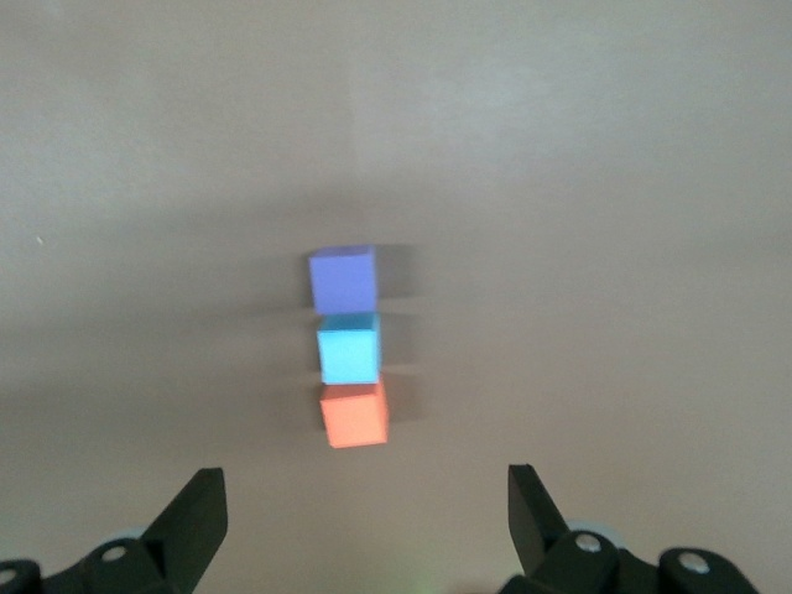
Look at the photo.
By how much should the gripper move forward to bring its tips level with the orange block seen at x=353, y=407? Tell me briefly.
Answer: Estimated 14.2 in.
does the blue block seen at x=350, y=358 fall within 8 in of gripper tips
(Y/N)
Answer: N
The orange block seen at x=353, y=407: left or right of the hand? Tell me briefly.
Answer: Left, as far as I can tell.
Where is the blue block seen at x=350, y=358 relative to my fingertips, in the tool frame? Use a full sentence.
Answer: You'd move 1.5 in to the left, 1.8 in down and 13.9 in forward.
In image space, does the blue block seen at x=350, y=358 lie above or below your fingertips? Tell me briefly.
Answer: In the image, the blue block seen at x=350, y=358 is above the fingertips.
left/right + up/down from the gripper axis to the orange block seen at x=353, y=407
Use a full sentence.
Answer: Move the gripper 1.4 in to the left and 4.1 in down.
